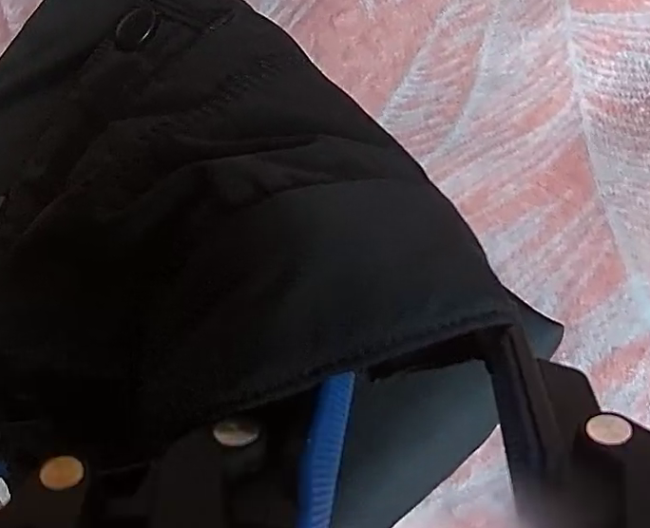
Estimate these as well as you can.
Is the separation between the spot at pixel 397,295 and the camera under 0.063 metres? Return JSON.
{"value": false}
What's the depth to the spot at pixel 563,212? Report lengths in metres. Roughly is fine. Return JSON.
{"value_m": 0.20}
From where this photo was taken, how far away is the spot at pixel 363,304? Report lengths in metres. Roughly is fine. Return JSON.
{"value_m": 0.10}
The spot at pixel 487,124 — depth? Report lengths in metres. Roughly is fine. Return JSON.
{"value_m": 0.22}
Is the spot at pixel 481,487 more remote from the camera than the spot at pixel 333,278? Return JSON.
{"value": true}
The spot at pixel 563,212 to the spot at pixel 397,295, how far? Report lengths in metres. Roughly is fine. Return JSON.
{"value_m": 0.13}
